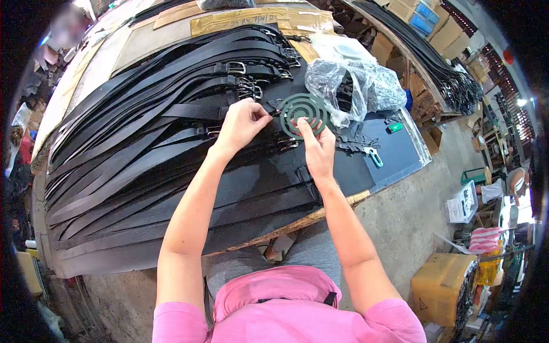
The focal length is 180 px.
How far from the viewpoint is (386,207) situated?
1.247m

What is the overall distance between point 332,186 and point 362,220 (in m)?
1.075

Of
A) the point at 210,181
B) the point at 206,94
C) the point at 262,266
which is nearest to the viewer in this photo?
the point at 210,181

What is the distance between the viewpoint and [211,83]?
1.191ft

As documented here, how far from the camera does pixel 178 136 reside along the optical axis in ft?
1.250

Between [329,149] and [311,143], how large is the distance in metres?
0.033

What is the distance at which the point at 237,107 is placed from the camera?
28.1cm

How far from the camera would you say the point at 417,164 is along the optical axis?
461mm

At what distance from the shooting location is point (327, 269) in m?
0.425

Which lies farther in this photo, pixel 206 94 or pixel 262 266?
pixel 262 266

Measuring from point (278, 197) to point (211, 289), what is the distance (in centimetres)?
31.5

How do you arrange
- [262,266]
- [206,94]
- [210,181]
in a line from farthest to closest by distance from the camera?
[262,266] → [206,94] → [210,181]

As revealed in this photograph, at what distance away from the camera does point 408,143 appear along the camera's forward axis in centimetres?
47.3

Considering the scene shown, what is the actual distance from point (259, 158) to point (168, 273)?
0.303 meters

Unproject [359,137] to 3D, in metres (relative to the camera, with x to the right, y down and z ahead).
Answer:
(0.237, -0.118, 0.447)

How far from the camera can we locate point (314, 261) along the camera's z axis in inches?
17.01

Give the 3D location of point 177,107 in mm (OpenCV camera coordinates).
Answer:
(-241, -177, 359)

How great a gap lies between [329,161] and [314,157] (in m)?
0.028

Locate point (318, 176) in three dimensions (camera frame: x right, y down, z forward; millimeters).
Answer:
(76, -6, 308)

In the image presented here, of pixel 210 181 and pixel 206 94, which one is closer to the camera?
pixel 210 181

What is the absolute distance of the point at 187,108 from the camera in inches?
14.30

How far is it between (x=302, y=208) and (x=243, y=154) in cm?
18.3
